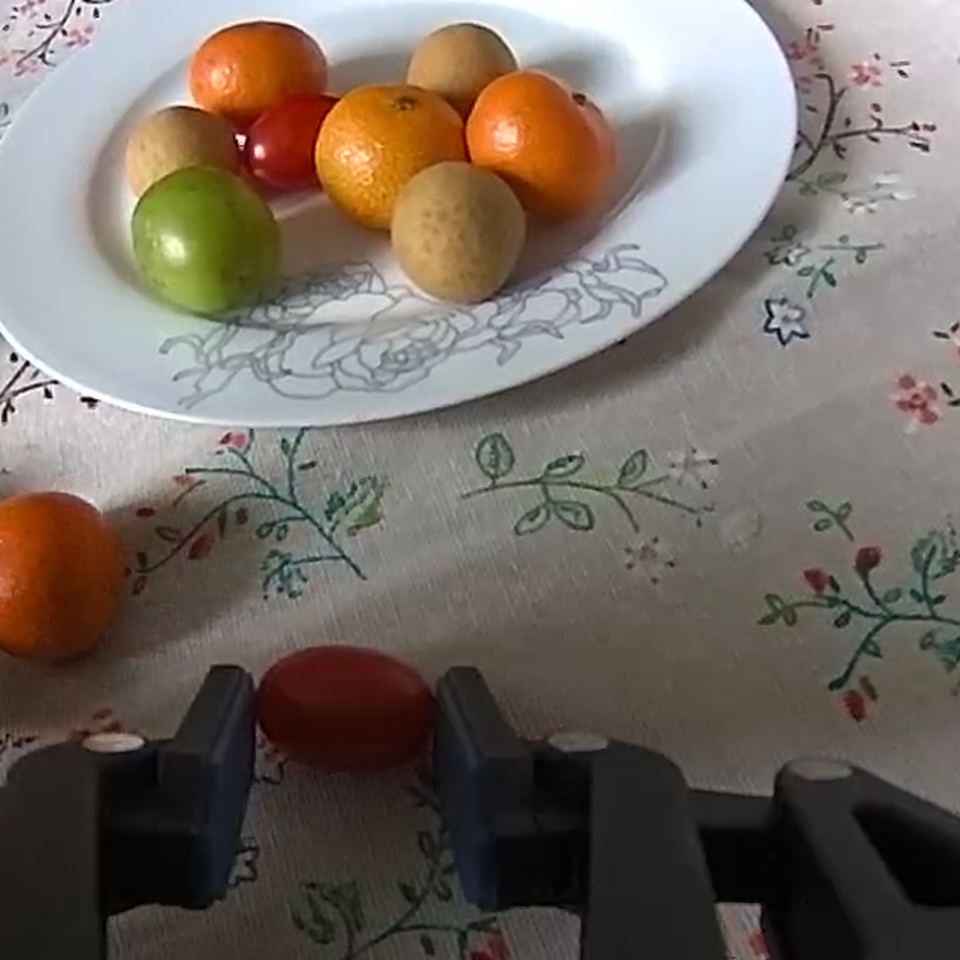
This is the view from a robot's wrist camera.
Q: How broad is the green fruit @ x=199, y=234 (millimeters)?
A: Just about 31 mm.
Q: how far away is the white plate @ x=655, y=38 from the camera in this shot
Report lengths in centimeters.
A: I'd estimate 26.9 cm.
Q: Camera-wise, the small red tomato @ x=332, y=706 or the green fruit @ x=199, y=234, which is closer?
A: Going with the small red tomato.
